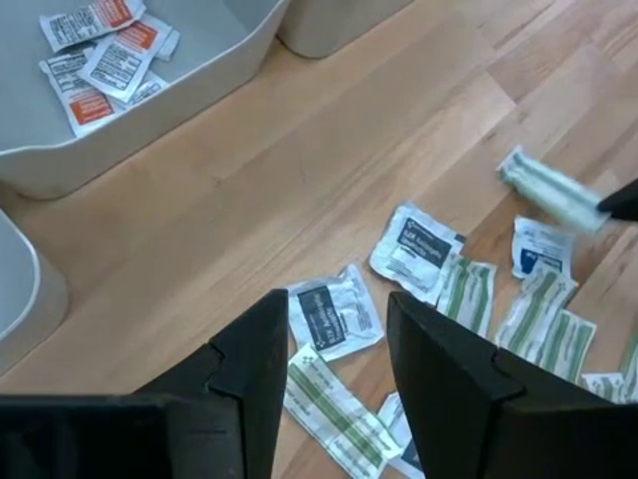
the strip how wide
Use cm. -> About 2.9 centimeters
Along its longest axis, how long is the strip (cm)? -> About 9.4 centimeters
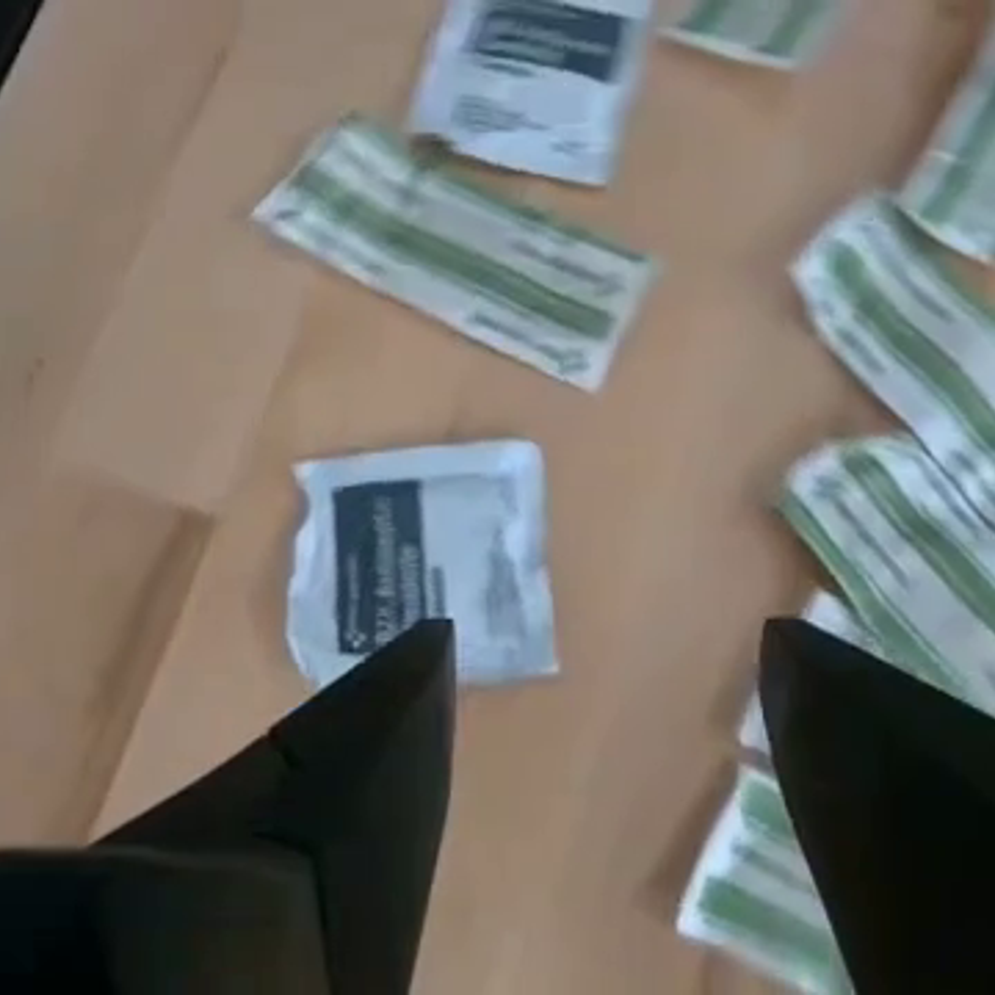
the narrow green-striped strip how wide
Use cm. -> About 3.3 centimeters
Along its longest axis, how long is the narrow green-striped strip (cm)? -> About 8.8 centimeters
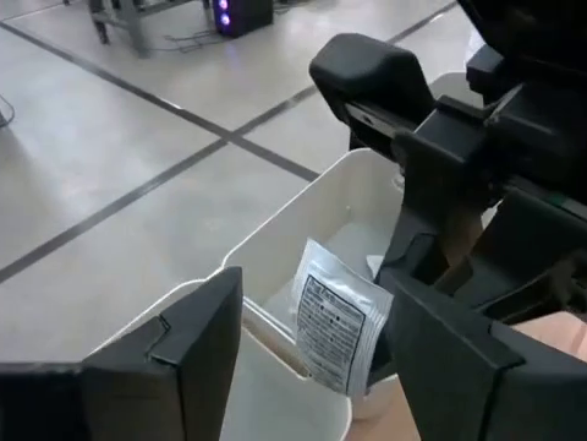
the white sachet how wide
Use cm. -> About 2.6 centimeters
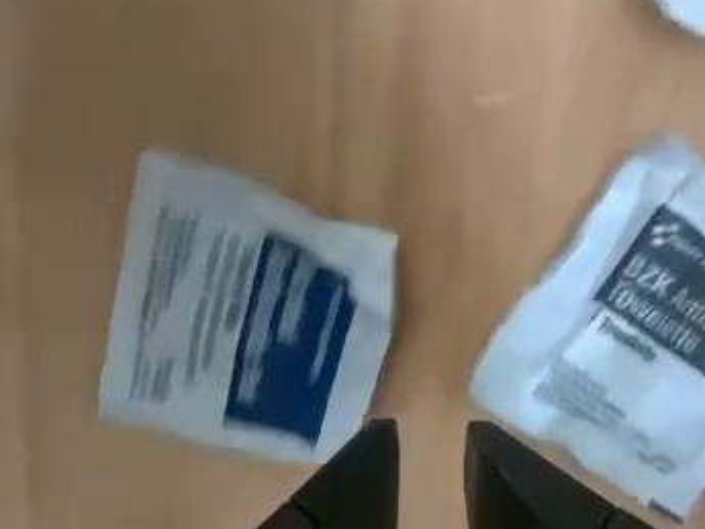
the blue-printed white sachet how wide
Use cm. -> About 4.8 centimeters
